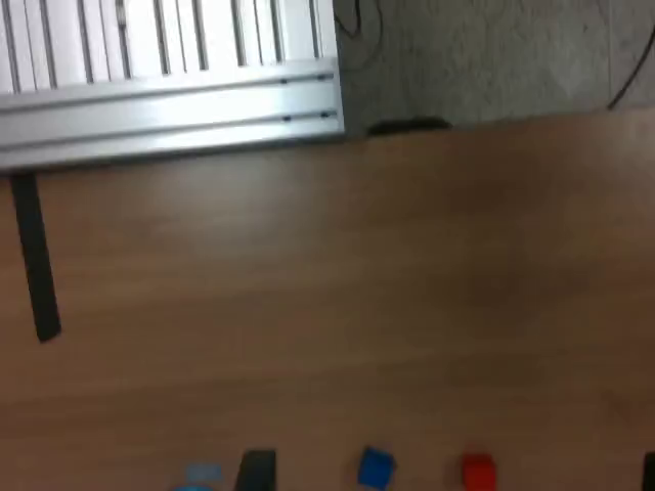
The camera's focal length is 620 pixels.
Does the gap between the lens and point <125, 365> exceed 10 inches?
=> Yes.
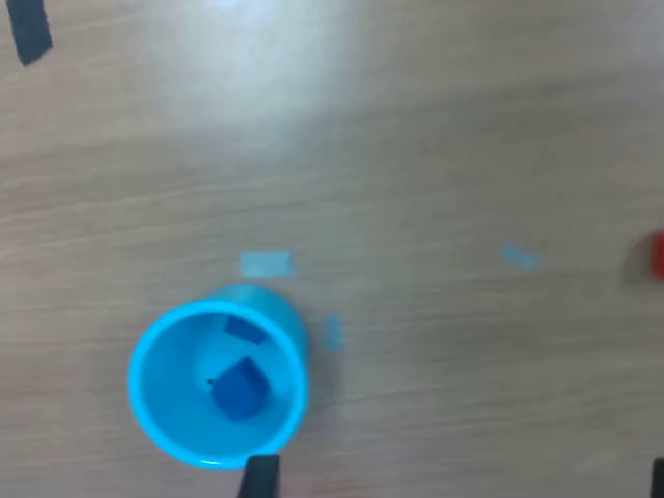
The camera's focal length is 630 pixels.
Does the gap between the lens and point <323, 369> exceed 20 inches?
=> No.
